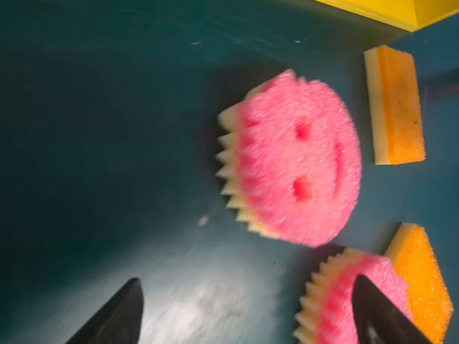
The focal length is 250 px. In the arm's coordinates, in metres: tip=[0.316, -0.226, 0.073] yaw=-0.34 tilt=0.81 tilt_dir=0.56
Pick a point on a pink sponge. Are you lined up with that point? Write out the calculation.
Pink sponge: at (291, 157)
Spot straight below the gripper: (183, 250)
Gap right in the image ≈ 0.048 m
Gap up in the image ≈ 0.050 m
Image right, in the arm's axes = (cos(yaw), sin(yaw)) = (cos(-0.34), sin(-0.34)) = (0.943, -0.333)
Image up, in the arm's axes = (-sin(yaw), cos(yaw)) = (0.333, 0.943)
Move = gap right × image right + gap up × image up = 0.048 × (0.943, -0.333) + 0.050 × (0.333, 0.943) = (0.062, 0.031) m
Target = tip + move = (0.316, -0.226) + (0.062, 0.031) = (0.378, -0.195) m
Distance to move = √(0.062² + 0.031²) = 0.069 m
Lined up (within 0.02 m)? 0.069 ≥ 0.02, so no
